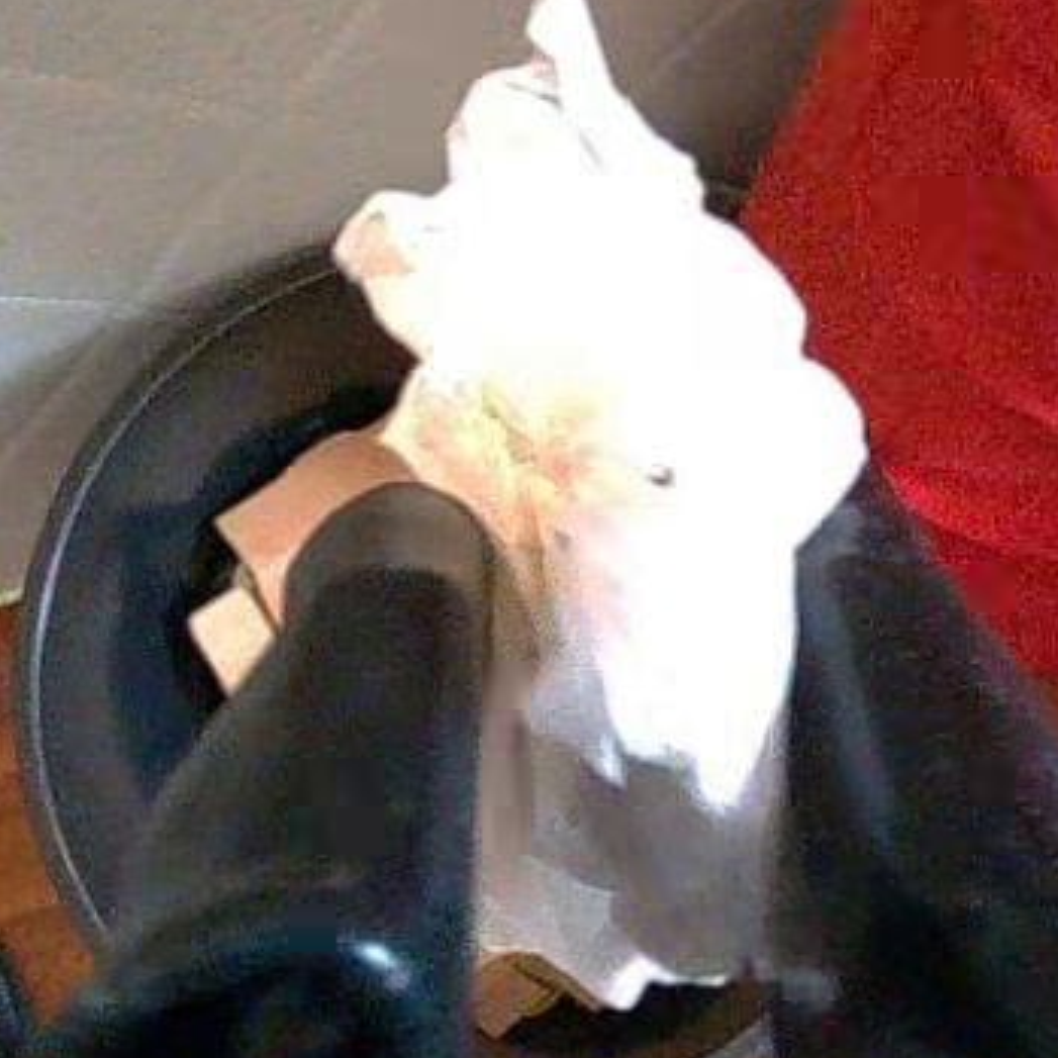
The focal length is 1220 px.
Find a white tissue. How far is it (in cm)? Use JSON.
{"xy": [616, 398], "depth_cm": 7.4}
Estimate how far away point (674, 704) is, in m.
0.068
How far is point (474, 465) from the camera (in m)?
0.085
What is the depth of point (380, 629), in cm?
6.6
